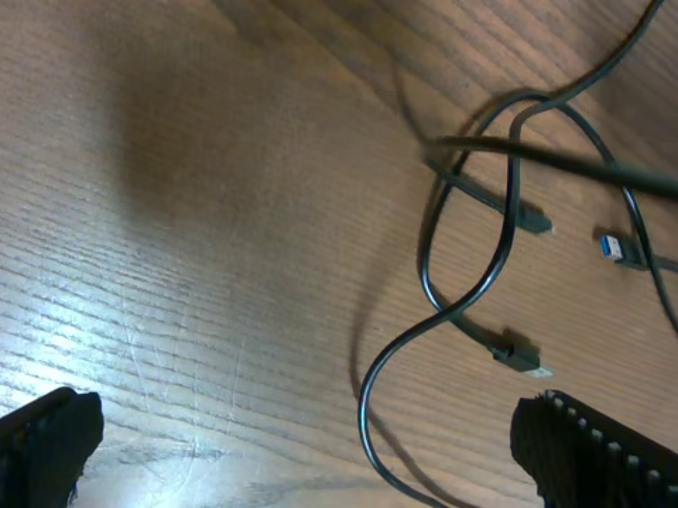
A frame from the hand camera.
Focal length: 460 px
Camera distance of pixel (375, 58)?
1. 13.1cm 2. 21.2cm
2
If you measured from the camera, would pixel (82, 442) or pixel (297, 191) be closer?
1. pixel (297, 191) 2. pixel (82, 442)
2
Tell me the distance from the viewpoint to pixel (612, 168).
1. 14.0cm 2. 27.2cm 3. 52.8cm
2
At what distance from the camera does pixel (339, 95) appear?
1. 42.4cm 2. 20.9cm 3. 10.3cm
2
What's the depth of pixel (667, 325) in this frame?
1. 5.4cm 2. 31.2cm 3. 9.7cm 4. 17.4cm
2
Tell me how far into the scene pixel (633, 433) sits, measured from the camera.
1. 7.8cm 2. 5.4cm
1
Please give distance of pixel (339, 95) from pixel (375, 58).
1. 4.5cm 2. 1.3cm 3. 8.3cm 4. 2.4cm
4
